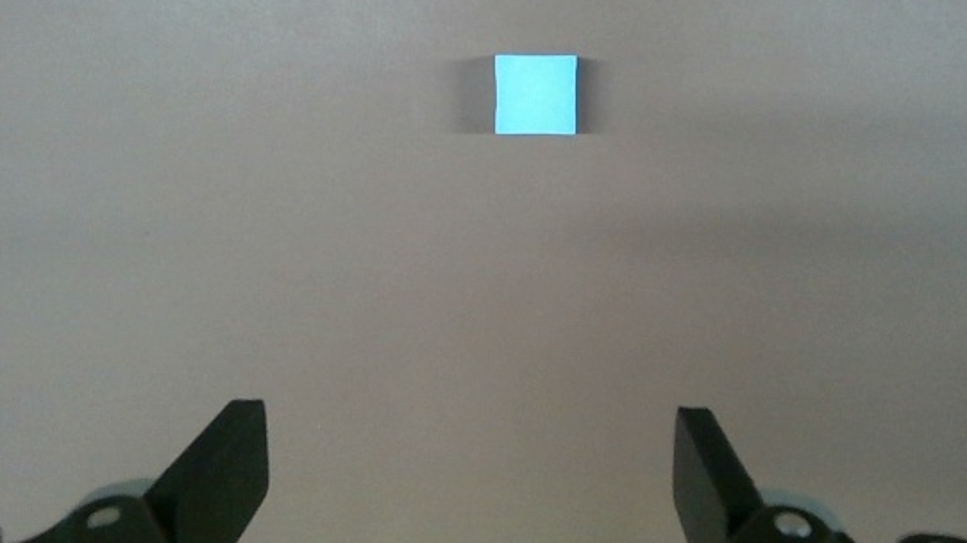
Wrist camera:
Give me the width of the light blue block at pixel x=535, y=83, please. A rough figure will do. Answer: 6 cm
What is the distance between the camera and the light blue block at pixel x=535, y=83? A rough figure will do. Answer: 52 cm
